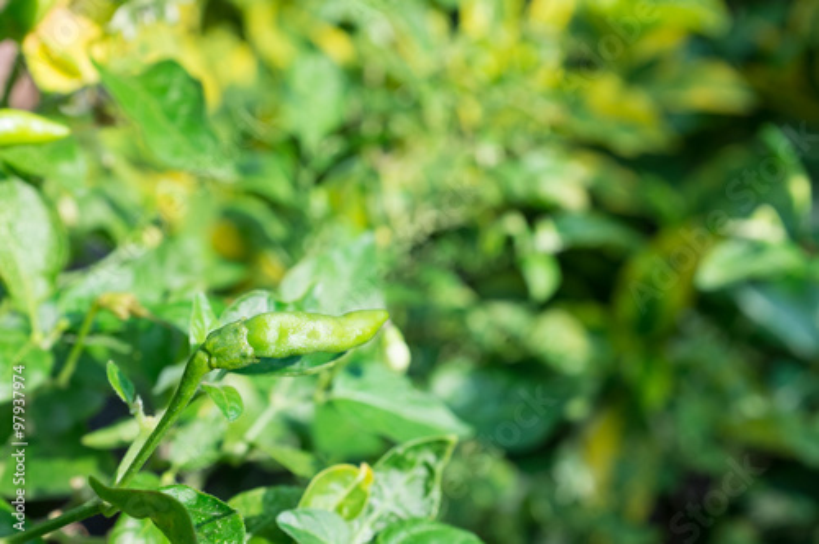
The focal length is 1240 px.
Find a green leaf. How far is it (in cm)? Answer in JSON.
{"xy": [392, 405], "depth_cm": 28.8}
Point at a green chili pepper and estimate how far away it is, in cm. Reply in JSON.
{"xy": [261, 346], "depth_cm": 21.0}
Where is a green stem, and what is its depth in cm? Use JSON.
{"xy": [169, 413], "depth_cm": 21.0}
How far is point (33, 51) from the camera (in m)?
0.327
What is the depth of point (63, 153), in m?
0.294
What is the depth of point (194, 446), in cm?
27.7
